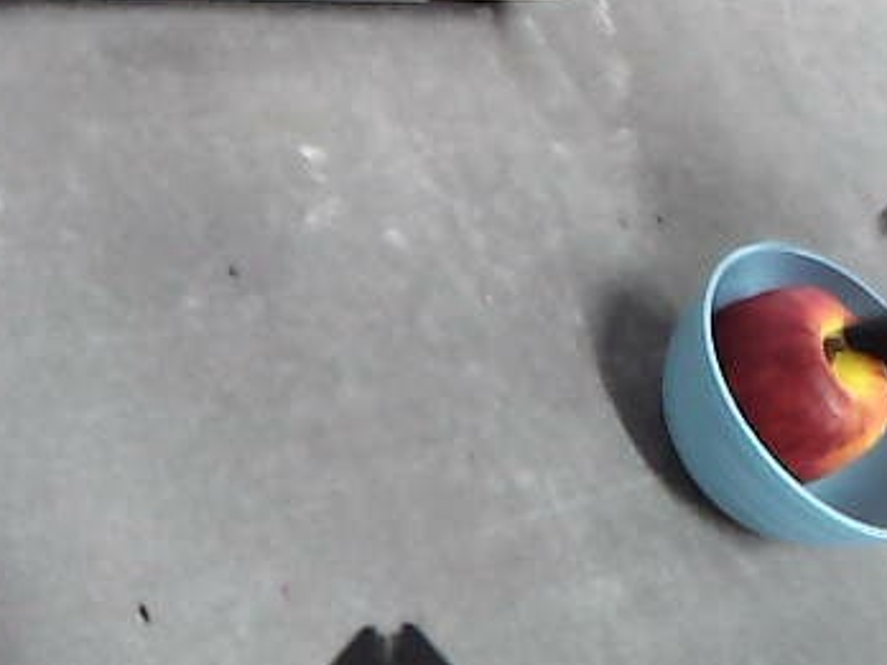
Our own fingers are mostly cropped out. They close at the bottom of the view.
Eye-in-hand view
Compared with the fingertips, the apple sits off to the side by 15.0 centimeters to the right.
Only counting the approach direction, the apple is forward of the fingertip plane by 27.9 centimeters.
